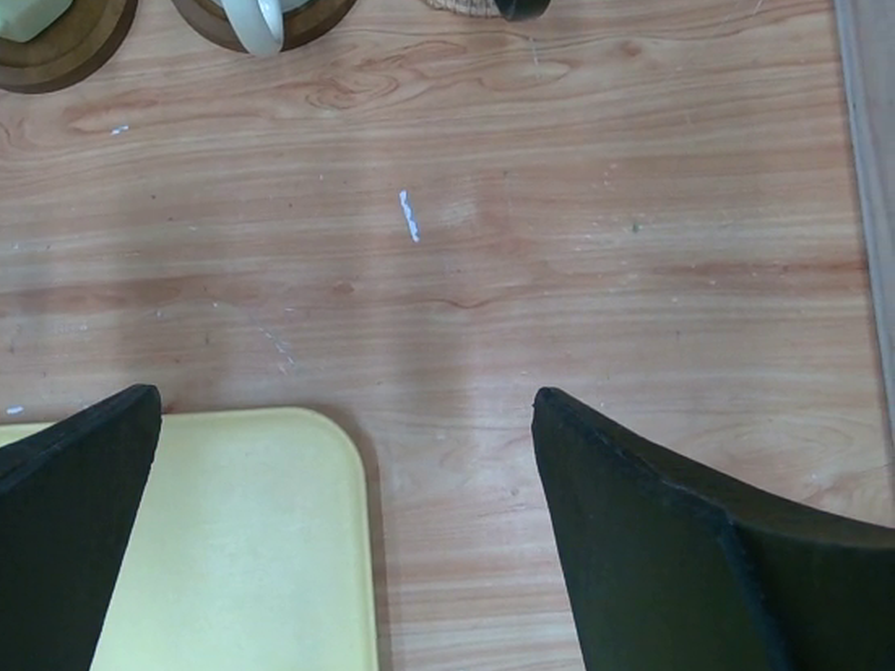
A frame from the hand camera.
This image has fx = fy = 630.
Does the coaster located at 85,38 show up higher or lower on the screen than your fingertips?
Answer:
higher
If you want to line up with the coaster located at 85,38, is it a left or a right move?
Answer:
left
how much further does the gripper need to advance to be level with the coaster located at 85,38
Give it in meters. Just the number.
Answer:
0.235
